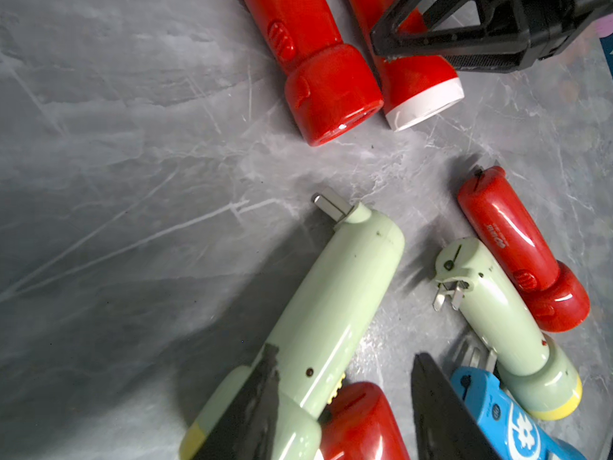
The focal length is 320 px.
The plug at 331,204: how far in front of the fingers, along the direction the hand points? Tell me briefly.
3.4 inches in the pointing direction.
How does the arm need to move the fingertips, in the gripper frame, to reach the blue flashlight at 517,430? Answer in a sentence.
Move 3.9 inches right, 4.5 inches down and 1.7 inches forward.
how far sideways is the plug at 331,204 from the tool tip
Tell me briefly.
0.5 inches left to line up with the plug at 331,204.
Would you say the green flashlight at 335,293 is less than 0.75 inches from the gripper's fingertips? (Y/N)
N.
